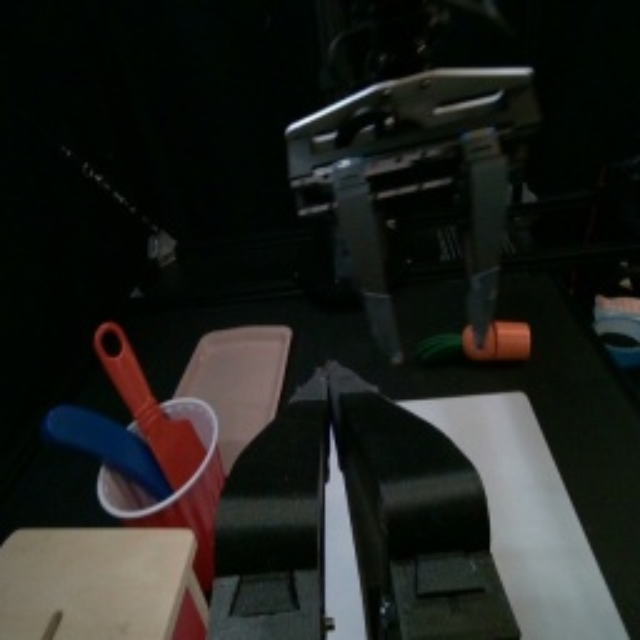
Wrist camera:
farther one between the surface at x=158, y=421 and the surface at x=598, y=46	The surface at x=598, y=46.
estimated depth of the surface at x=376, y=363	20 inches.
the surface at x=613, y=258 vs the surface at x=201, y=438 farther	The surface at x=613, y=258.
